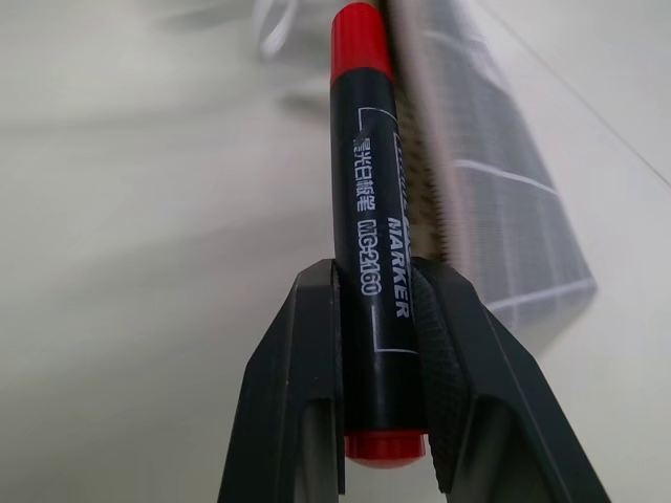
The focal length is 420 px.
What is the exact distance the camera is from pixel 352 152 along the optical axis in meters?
0.10

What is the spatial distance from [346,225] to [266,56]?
6.23 inches

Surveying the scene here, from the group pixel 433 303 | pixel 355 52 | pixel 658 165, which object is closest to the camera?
pixel 433 303

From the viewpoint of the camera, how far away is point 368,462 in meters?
0.08

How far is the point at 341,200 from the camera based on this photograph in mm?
97

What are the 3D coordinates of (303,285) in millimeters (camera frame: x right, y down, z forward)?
(-5, 7, 80)

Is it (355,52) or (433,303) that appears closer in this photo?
(433,303)

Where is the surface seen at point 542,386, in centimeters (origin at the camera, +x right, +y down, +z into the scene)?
(3.2, 2.0, 6.1)

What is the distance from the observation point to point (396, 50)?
0.12 metres

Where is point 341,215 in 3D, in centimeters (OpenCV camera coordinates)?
(0.3, -0.8, 9.5)

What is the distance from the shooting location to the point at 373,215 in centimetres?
9.2

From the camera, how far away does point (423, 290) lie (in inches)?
3.20

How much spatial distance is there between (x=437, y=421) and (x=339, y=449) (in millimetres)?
17

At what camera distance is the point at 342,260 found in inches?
3.57

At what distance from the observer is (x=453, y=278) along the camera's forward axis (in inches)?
3.21

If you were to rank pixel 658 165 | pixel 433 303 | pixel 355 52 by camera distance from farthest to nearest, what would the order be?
pixel 658 165 > pixel 355 52 > pixel 433 303

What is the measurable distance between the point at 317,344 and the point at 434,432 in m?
0.03

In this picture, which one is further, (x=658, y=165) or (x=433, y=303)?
(x=658, y=165)

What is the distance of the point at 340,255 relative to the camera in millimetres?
92

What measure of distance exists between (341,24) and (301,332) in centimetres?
9.5

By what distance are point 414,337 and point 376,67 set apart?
0.239ft
